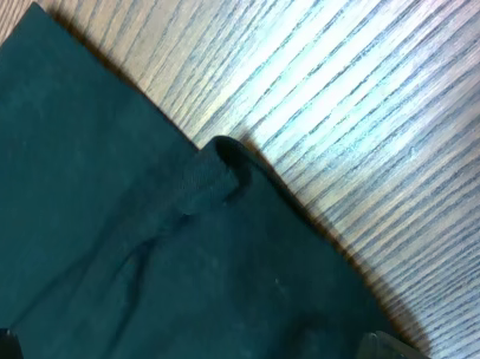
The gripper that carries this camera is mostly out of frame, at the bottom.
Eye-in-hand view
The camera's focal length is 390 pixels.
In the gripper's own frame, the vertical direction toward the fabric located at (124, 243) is down.
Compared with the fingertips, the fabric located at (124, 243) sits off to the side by 1.5 in left.
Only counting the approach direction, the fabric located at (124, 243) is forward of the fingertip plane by 4.8 in.
